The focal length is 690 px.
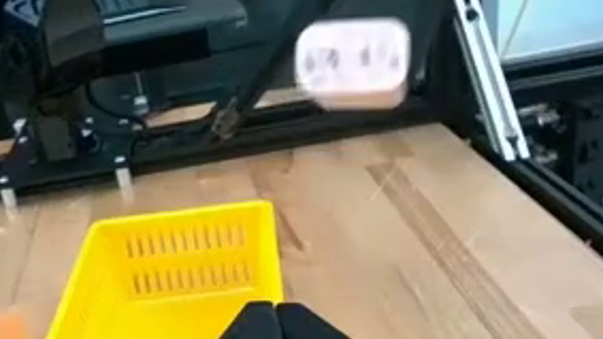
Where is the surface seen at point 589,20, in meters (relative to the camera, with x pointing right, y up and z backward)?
(1.260, 0.657, -3.341)

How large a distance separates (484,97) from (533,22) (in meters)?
2.873

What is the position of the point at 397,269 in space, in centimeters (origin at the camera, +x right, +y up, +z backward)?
(5.9, -6.5, -45.1)

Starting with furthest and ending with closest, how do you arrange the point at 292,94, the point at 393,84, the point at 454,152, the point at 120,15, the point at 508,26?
the point at 508,26 → the point at 120,15 → the point at 292,94 → the point at 454,152 → the point at 393,84

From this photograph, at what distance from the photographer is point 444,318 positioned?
0.399 meters

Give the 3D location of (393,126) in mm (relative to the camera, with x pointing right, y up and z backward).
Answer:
(82, 39, -674)

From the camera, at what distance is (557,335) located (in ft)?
1.245

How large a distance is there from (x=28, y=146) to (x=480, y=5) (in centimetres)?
42.6

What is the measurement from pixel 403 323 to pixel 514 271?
8.5 cm

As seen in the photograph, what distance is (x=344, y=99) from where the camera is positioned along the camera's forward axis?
287 millimetres

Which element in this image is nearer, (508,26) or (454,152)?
(454,152)

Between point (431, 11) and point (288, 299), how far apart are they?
0.204 m

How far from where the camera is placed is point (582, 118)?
69.1cm

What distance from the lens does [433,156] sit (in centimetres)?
60.8

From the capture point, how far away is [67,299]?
339 millimetres

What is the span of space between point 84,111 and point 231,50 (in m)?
0.364

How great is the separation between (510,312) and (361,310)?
0.267 ft

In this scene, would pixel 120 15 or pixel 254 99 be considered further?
pixel 120 15

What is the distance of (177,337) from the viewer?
1.306ft

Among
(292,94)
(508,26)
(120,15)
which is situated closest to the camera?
(292,94)

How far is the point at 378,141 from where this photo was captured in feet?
2.134

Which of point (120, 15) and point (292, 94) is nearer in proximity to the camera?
point (292, 94)

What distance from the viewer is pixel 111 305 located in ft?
1.308
